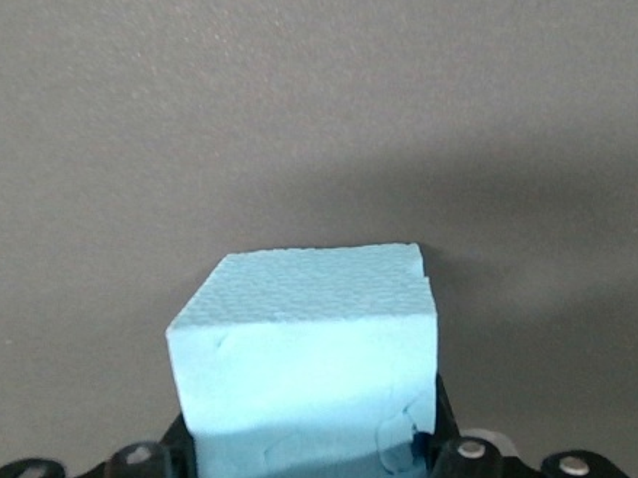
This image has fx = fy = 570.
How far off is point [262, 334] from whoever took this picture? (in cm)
12.2 centimeters
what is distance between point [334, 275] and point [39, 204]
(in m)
0.099 meters
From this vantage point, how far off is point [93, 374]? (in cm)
19.2 centimeters
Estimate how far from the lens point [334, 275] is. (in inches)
5.9 inches
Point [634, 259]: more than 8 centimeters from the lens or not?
Yes
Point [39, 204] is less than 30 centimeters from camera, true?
Yes
